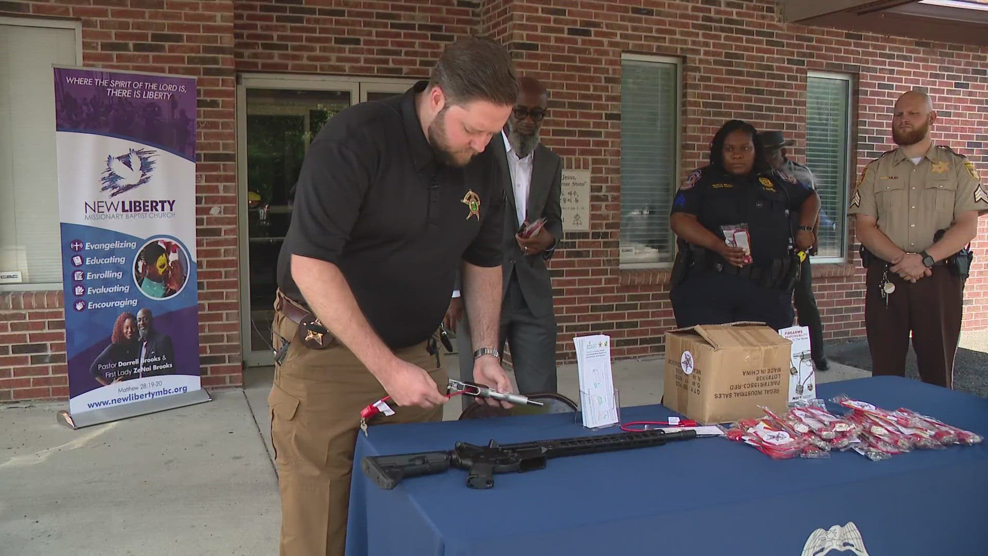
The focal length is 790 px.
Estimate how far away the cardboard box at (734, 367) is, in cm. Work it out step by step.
Opposite edges: (664, 373), (790, 373)
True size: about 35.5 cm
Size in pixels = 790 - 664 = 126 px
Depth = focal length * true size / size in pixels = 790 * 35.5 / 126 = 222.6 cm
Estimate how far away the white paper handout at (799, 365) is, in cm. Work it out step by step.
Opposite edges: (793, 326), (803, 402)
True size: about 23.8 cm
Size in pixels = sqrt((803 - 793)^2 + (402 - 326)^2) = 77 px
Depth = focal length * true size / size in pixels = 790 * 23.8 / 77 = 244.2 cm
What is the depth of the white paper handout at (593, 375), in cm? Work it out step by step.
Opposite edges: (590, 335), (602, 428)
True size: about 25.2 cm
Size in pixels = sqrt((602 - 590)^2 + (428 - 335)^2) = 94 px
Depth = focal length * true size / size in pixels = 790 * 25.2 / 94 = 211.8 cm
